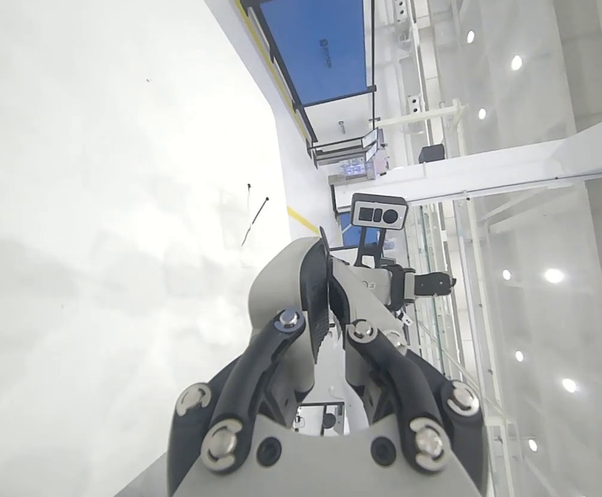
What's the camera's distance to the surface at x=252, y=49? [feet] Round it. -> 8ft
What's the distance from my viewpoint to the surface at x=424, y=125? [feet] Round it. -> 14ft
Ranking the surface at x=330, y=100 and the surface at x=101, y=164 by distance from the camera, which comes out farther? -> the surface at x=330, y=100
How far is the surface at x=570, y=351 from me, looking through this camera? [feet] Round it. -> 9ft
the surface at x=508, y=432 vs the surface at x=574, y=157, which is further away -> the surface at x=508, y=432
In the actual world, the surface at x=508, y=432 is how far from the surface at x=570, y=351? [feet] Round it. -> 6ft
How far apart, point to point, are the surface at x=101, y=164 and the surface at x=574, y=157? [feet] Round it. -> 11ft
